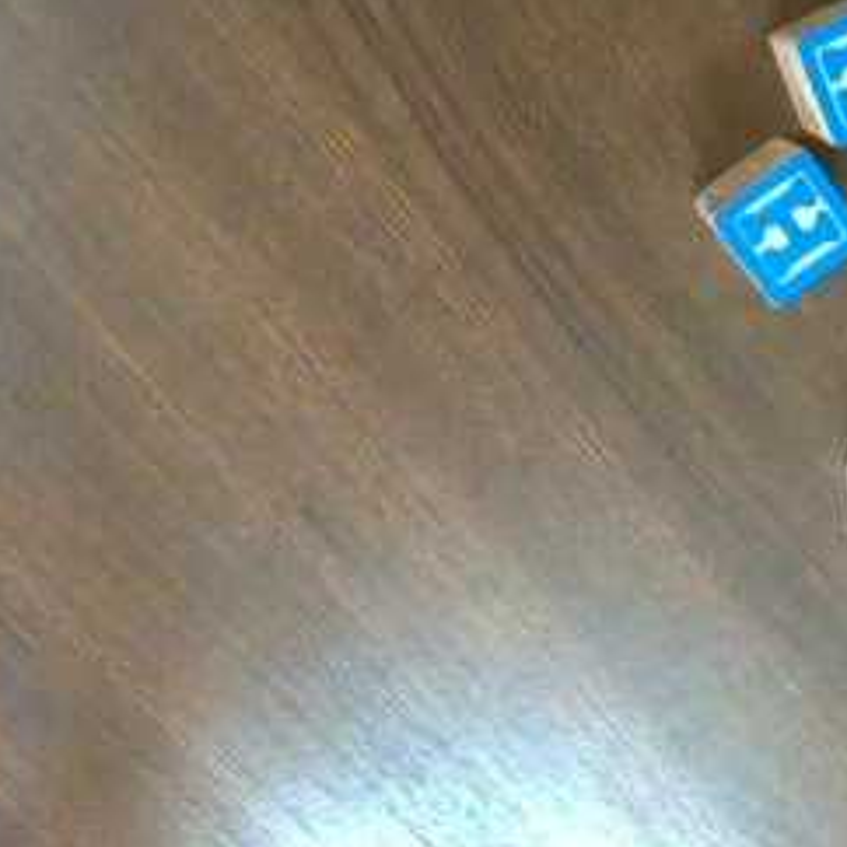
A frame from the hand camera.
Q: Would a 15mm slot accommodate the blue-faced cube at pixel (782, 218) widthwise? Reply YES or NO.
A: NO
